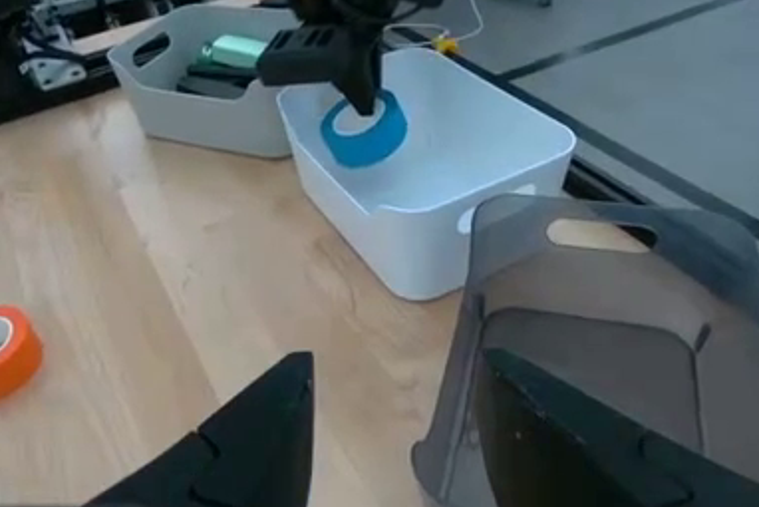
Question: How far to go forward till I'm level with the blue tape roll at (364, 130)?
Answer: 0.389 m.

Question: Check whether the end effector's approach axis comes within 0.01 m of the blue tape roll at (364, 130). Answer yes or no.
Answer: No.

